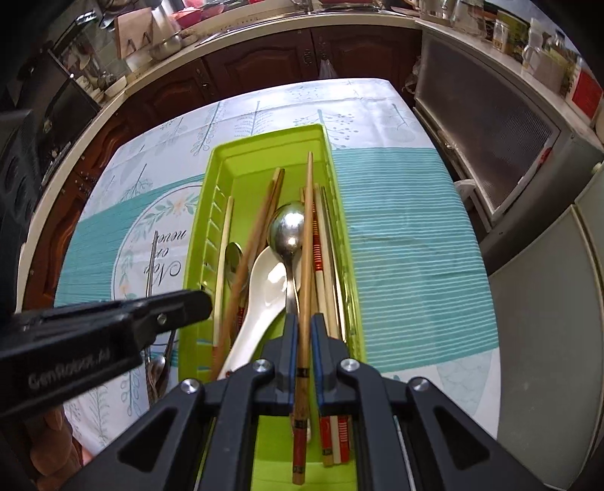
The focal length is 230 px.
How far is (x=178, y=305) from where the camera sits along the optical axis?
0.108m

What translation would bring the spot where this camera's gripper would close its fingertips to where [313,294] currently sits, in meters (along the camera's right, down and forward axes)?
(0.006, -0.011, 0.042)

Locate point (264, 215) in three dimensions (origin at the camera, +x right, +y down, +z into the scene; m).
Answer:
(-0.035, -0.040, 0.204)

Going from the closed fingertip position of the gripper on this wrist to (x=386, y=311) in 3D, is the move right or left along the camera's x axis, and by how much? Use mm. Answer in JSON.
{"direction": "right", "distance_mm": 63}

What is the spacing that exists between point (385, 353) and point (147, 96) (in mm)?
1032

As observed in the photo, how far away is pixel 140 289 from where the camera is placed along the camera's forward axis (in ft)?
0.696

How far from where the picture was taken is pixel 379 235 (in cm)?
19.2

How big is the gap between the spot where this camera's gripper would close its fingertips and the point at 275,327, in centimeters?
4.7

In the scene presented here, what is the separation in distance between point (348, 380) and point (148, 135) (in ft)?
1.929

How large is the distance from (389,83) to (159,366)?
542 millimetres

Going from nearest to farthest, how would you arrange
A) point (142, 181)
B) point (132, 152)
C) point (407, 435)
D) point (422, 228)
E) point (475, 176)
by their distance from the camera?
1. point (407, 435)
2. point (422, 228)
3. point (142, 181)
4. point (132, 152)
5. point (475, 176)

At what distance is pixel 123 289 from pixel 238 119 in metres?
0.303

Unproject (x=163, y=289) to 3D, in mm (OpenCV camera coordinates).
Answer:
(-145, 30, 206)

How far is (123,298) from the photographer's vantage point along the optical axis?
21.2cm

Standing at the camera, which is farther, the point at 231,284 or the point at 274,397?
the point at 231,284

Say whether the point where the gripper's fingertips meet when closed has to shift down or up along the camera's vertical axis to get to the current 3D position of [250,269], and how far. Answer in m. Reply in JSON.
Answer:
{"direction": "up", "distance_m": 0.029}

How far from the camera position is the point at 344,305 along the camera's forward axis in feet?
0.531

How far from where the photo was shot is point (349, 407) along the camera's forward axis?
0.067 meters

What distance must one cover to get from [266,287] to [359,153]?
0.596 ft

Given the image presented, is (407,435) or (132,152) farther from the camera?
(132,152)

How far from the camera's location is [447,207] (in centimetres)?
19.3

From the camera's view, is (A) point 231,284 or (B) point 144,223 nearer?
(A) point 231,284

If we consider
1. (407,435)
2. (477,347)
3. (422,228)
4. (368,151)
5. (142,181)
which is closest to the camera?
(407,435)

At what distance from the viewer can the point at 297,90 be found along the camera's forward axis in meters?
0.331

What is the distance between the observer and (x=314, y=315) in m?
0.117

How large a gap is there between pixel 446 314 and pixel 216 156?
25.9cm

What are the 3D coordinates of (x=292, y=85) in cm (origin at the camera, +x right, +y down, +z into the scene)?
(-2.0, -32.9, 34.4)
